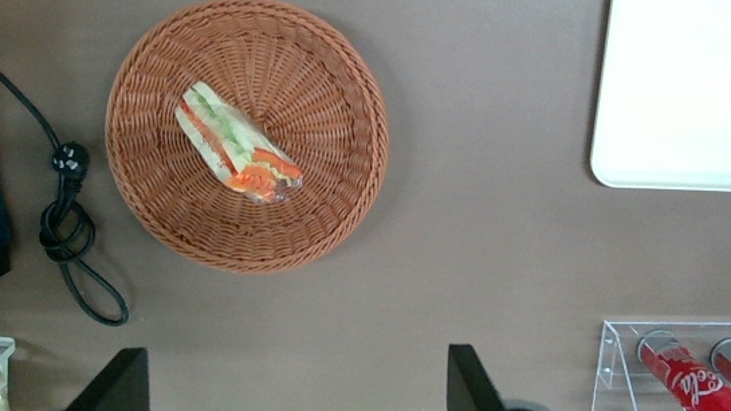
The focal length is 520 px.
When grasped by the same hand, would the round brown basket near (329, 73) stick out less far from the fingers than the sandwich?
Answer:
No
If this picture were projected onto a screen, which side would the sandwich be on for the audience in front: right or left?
Answer:
Left
Would the sandwich take up more room on the table than the round brown basket near (329, 73)?
Answer:
No
Which side of the frame should the arm head for if it wants to avoid the sandwich: left or right?
Answer:
Right
